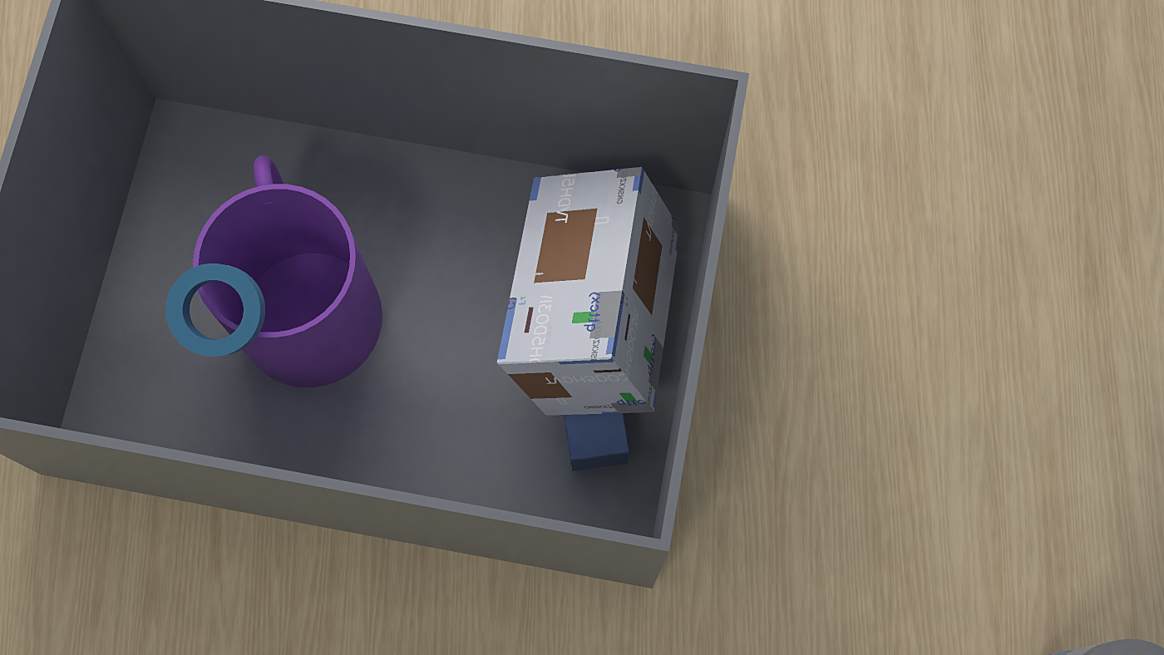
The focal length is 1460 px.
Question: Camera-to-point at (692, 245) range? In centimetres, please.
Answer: 93.3 centimeters.

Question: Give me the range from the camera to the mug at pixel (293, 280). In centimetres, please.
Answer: 92.2 centimeters.

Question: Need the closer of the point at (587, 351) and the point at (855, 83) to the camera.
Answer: The point at (587, 351).

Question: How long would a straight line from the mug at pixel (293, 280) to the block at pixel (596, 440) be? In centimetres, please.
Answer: 22.2 centimeters.

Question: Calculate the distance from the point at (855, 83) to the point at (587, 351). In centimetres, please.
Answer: 30.3 centimeters.

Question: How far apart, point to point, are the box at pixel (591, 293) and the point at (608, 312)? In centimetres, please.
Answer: 1.7 centimeters.

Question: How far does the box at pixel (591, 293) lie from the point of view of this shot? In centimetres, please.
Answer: 81.3 centimeters.

